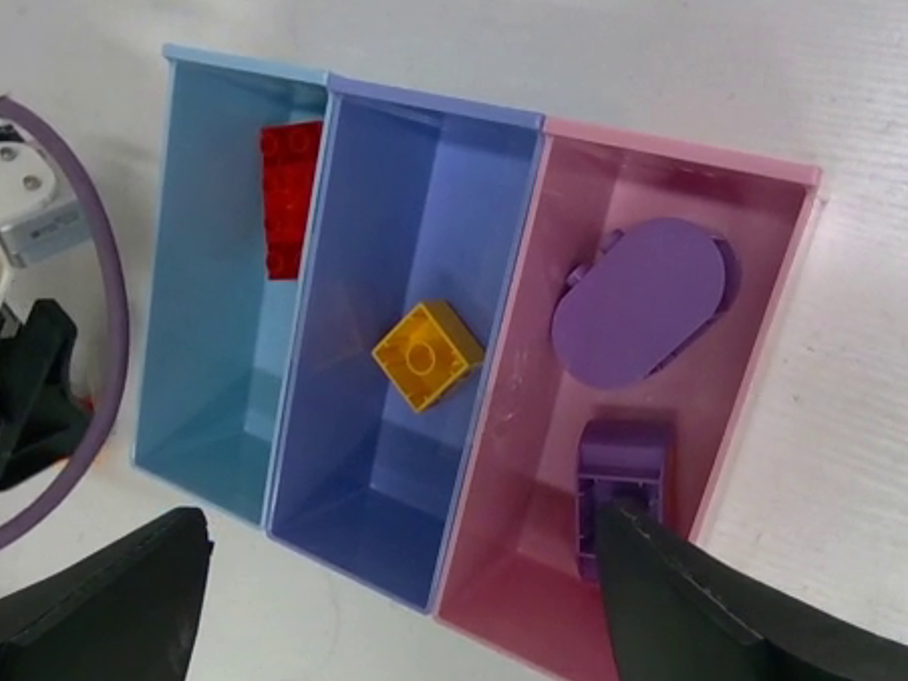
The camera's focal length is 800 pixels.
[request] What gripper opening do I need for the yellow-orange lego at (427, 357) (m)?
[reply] 0.037
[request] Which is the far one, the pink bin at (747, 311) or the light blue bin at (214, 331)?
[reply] light blue bin
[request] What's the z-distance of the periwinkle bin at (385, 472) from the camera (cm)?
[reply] 35.5
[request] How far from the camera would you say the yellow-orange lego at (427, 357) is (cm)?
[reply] 31.2
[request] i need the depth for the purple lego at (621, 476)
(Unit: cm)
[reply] 27.9
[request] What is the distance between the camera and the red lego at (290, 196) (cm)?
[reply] 32.7
